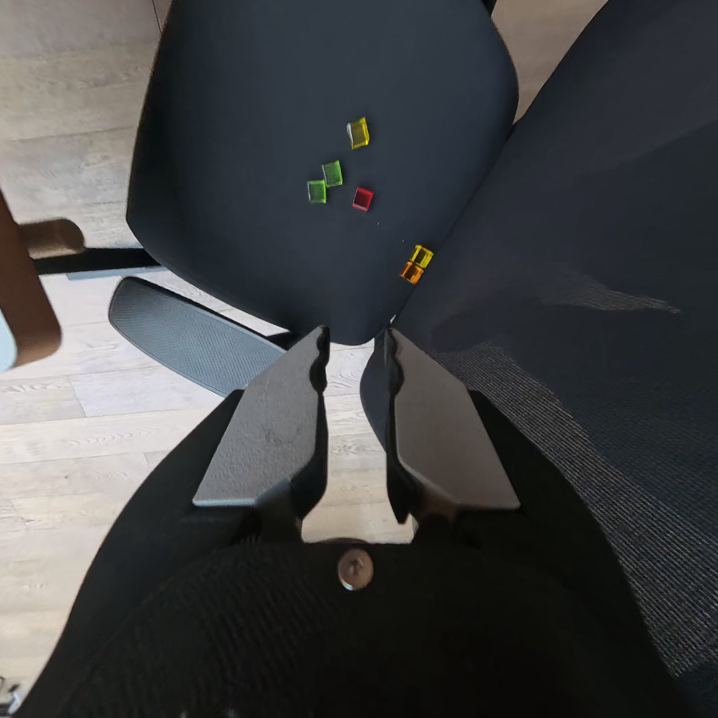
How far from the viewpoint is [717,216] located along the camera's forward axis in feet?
0.50

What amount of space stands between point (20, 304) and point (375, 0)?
0.49 metres

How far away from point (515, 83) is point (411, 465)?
1.857ft

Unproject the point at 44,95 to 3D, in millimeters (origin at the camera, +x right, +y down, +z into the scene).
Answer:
(-798, -667, 764)

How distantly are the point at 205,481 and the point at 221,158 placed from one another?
492mm

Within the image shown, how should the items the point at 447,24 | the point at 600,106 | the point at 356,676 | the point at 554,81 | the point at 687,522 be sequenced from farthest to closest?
the point at 447,24, the point at 554,81, the point at 600,106, the point at 687,522, the point at 356,676

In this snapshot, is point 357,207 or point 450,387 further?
point 357,207

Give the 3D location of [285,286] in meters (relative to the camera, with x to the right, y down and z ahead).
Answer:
(-0.117, -0.116, 0.482)

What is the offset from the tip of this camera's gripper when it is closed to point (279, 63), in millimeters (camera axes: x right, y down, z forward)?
(-102, -363, 234)

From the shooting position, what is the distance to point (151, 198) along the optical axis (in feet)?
1.42

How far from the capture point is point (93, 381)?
1034 millimetres

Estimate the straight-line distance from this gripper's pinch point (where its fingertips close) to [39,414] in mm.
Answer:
1481

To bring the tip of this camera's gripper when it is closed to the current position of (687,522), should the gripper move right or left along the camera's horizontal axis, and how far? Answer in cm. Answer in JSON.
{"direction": "right", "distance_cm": 12.7}

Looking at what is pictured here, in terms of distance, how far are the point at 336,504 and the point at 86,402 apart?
3.246 ft

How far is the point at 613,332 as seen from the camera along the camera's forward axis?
0.17 meters

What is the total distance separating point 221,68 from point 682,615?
61.5 centimetres

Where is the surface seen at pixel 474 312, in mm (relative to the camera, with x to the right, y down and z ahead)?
(100, -40, 262)

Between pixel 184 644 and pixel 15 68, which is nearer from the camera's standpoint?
pixel 184 644

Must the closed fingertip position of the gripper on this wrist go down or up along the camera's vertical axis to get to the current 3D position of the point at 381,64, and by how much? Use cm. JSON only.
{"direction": "up", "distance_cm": 36.7}

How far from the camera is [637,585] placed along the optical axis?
12.0cm

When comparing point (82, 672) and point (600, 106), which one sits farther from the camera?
point (600, 106)

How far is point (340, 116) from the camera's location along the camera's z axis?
0.41 m

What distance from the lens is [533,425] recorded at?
17.8 centimetres

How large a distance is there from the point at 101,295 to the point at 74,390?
375mm

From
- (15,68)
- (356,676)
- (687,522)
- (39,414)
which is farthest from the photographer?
(39,414)

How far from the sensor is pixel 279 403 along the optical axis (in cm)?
8.9

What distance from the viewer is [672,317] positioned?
0.15 m
